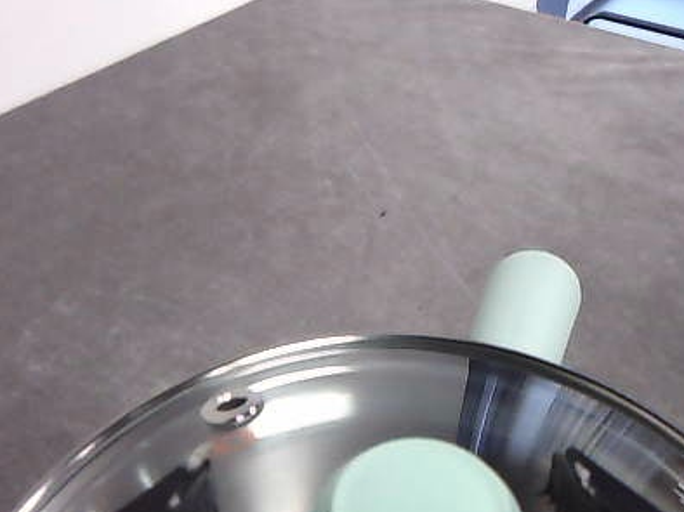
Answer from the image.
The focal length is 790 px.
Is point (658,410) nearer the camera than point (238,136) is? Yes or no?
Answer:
Yes
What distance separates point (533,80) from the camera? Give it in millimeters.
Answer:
About 648 mm
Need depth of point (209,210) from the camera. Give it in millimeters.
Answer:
About 496 mm
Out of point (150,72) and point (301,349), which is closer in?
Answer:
Point (301,349)
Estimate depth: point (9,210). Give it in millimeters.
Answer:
About 492 mm
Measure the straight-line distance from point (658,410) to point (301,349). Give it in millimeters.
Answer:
About 249 mm
